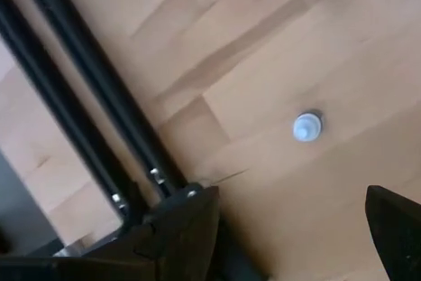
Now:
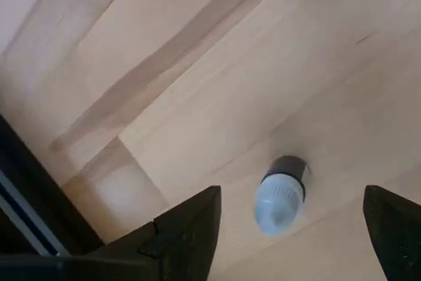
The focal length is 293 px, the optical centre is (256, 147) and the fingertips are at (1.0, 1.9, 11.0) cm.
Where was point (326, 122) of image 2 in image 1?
[337, 88]
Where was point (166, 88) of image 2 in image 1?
[238, 64]
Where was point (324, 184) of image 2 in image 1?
[334, 127]
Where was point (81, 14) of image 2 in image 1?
[189, 13]
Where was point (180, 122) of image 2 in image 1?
[244, 86]
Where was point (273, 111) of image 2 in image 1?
[305, 81]
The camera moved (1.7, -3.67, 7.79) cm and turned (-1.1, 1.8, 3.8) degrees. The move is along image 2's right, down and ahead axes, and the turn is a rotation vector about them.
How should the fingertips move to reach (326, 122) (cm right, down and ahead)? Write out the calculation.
Same point in image 1: (337, 88)
Lens distortion: small
Corrected for the turn = (337, 88) rotated by (1.1, -1.8, -3.8) degrees = (323, 78)
Shift in y = 78 − 122 = -44 px
Pixels from centre = 78 − 147 = -69 px
Depth = (focal length × move down − pixels from centre × move ahead) ÷ shift = (293 × (-3.67) − (-69) × 7.79) ÷ (-44) = (-1075.31 − (-537.51)) ÷ (-44) = -537.8 ÷ (-44) = 12.2 cm
Right of the camera = (x − centre x) × depth ÷ focal length = (326 − 256) × 12.2 ÷ 293 = 2.9 cm
Down from the camera = (y − centre y) × depth ÷ focal length = (122 − 147) × 12.2 ÷ 293 = -1.0 cm
Offset = (right, down, depth) − fingertips = (2.9, -1.0, 12.2) − (1.0, 1.9, 11.0) = (1.9, -2.9, 1.2) cm
Is that point where the fingertips would close? no
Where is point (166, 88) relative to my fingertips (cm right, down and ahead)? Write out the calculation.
Same point in image 1: (238, 64)
Lens distortion: small
Corrected for the turn = (238, 64) rotated by (1.1, -1.8, -3.8) degrees = (223, 59)
Shift in x = 223 − 166 = 57 px
Pixels from centre = 223 − 256 = -33 px
Depth = (focal length × move right − pixels from centre × move ahead) ÷ shift = (293 × 1.7 − (-33) × 7.79) ÷ 57 = (498.1 − (-257.07)) ÷ 57 = 755.17 ÷ 57 = 13.2 cm
Right of the camera = (x − centre x) × depth ÷ focal length = (166 − 256) × 13.2 ÷ 293 = -4.1 cm
Down from the camera = (y − centre y) × depth ÷ focal length = (88 − 147) × 13.2 ÷ 293 = -2.7 cm
Offset = (right, down, depth) − fingertips = (-4.1, -2.7, 13.2) − (1.0, 1.9, 11.0) = (-5.1, -4.6, 2.2) cm
Is that point where the fingertips would close? no
